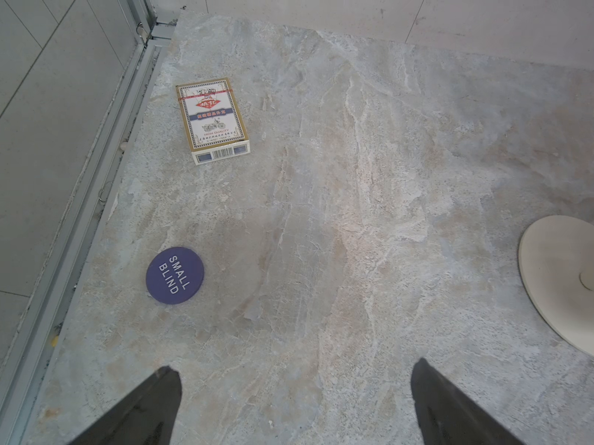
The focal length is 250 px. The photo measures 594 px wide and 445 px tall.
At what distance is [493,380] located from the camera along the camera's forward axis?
8.05 inches

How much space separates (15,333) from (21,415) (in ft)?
0.23

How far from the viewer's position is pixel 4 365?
0.698 ft

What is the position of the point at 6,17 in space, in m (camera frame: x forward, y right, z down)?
(0.219, -0.245, -0.163)

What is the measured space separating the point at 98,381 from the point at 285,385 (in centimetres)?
13.7

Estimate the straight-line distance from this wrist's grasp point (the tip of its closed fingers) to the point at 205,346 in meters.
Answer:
0.13

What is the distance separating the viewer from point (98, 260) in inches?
8.43

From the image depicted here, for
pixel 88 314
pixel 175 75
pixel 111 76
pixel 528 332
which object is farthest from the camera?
pixel 111 76

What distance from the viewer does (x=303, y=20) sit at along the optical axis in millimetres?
375

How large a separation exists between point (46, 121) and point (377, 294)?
0.36 meters

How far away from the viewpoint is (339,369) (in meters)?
0.20

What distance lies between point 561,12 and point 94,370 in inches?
26.82

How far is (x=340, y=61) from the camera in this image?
34.9cm

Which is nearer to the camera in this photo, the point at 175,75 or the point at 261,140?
the point at 261,140

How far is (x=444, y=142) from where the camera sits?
307 millimetres

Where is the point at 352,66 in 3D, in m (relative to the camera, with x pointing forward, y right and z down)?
(0.347, 0.076, -0.197)

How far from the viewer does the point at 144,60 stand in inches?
13.42

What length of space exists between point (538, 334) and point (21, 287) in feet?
1.59

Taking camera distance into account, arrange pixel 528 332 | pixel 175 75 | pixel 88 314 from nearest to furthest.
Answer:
pixel 88 314 → pixel 528 332 → pixel 175 75

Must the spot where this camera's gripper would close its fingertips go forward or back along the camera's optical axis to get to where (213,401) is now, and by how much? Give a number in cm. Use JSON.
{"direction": "forward", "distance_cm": 8.7}

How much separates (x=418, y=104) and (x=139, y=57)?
1.254 ft

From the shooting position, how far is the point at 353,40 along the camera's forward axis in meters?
0.37

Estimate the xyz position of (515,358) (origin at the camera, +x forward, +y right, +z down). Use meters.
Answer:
(0.214, 0.193, 0.112)

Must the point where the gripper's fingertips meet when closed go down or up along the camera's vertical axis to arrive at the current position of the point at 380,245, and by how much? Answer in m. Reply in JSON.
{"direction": "up", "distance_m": 0.032}

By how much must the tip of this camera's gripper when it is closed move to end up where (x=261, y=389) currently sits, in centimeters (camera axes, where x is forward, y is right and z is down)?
(9.3, -2.7, 6.6)

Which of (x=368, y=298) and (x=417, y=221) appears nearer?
(x=368, y=298)
